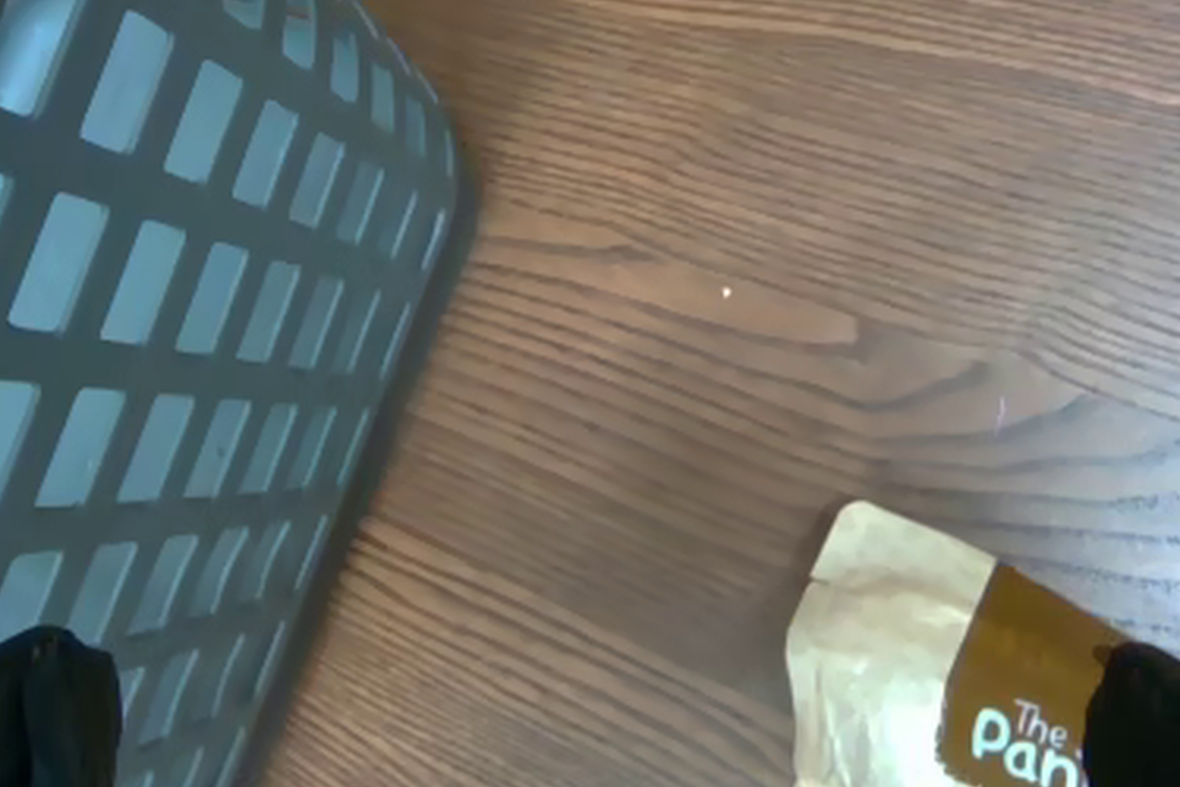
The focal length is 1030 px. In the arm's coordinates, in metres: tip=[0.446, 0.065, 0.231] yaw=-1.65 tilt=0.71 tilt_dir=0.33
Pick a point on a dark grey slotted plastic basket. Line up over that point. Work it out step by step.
Dark grey slotted plastic basket: pixel (33, 206)
Going straight down, the gripper lands at: (821, 577)
Gap right in the image ≈ -0.114 m
Gap up in the image ≈ 0.067 m
Image right, in the arm's axes = (cos(yaw), sin(yaw)) = (cos(-1.65), sin(-1.65)) = (-0.079, -0.997)
Image up, in the arm's axes = (-sin(yaw), cos(yaw)) = (0.997, -0.079)
Move = gap right × image right + gap up × image up = -0.114 × (-0.079, -0.997) + 0.067 × (0.997, -0.079) = (0.076, 0.108) m
Goal = tip + move = (0.446, 0.065) + (0.076, 0.108) = (0.522, 0.173) m
Distance to move = √(0.076² + 0.108²) = 0.132 m
Lined up before the move (within 0.02 m)? 0.132 ≥ 0.02, so no
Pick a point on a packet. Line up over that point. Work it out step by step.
Packet: pixel (942, 656)
Going straight down, the gripper lands at: (821, 577)
Gap right in the image ≈ 0.033 m
Gap up in the image ≈ -0.018 m
Image right, in the arm's axes = (cos(yaw), sin(yaw)) = (cos(-1.65), sin(-1.65)) = (-0.079, -0.997)
Image up, in the arm's axes = (-sin(yaw), cos(yaw)) = (0.997, -0.079)
Move = gap right × image right + gap up × image up = 0.033 × (-0.079, -0.997) + (-0.018) × (0.997, -0.079) = (-0.021, -0.031) m
Goal = tip + move = (0.446, 0.065) + (-0.021, -0.031) = (0.425, 0.034) m
Distance to move = √((-0.021)² + (-0.031)²) = 0.037 m
Lined up before the move (within 0.02 m)? 0.037 ≥ 0.02, so no
